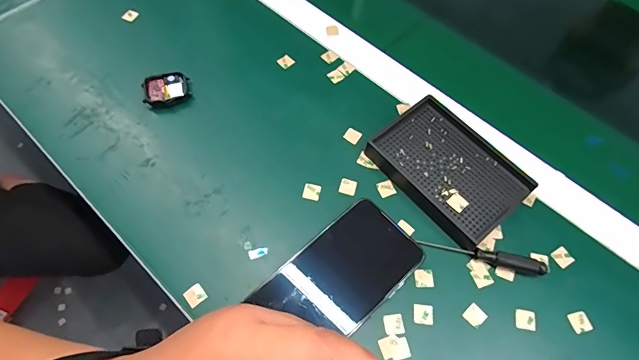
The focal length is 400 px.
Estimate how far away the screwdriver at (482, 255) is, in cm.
34.9
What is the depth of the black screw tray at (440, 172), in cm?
38.6
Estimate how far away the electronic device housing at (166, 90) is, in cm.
42.6
